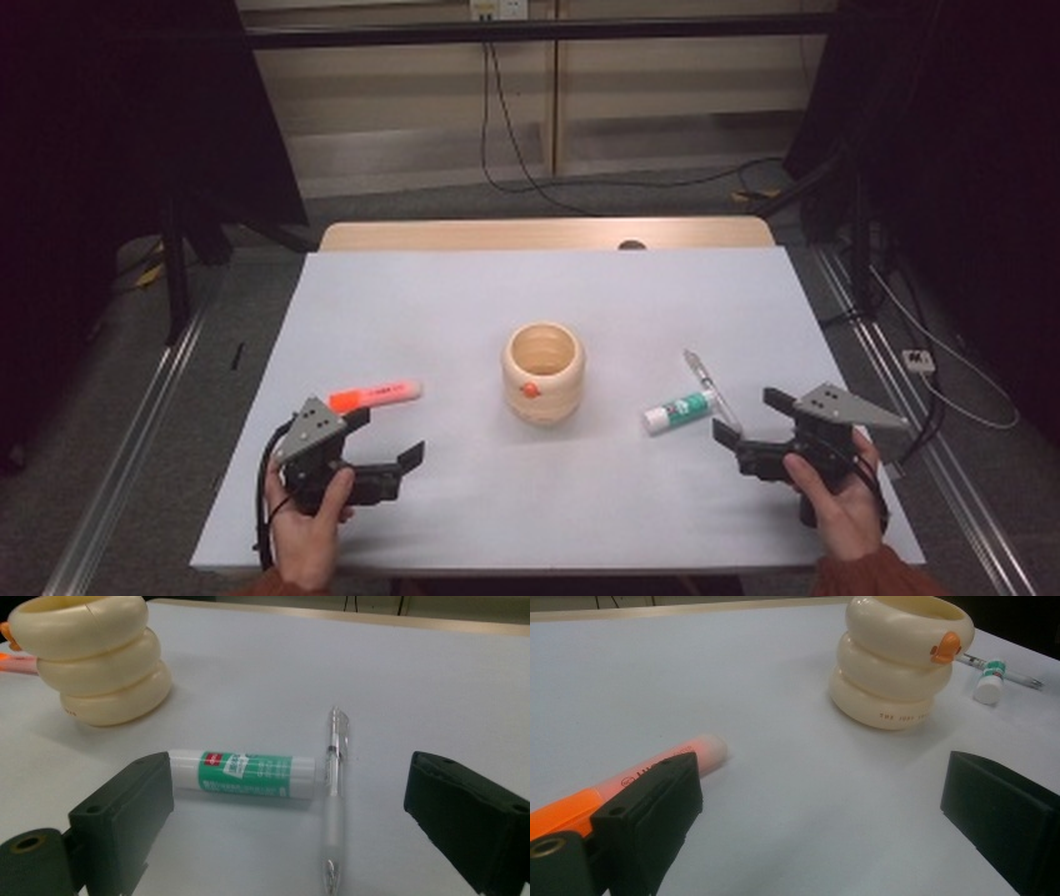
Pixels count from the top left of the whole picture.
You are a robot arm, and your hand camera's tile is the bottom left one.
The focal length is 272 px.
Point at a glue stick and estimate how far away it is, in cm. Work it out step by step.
Location: (244, 775)
Endpoints: (239, 794), (242, 754)
Size in the image = √((242 - 239)² + (794 - 754)²) = 40 px
True size ≈ 2.5 cm
Distance from the camera = focal length · true size / size in the image = 272 · 2.5 / 40 = 17.0 cm
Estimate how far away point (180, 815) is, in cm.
17.0
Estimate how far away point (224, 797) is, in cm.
17.6
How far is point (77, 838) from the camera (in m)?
0.061
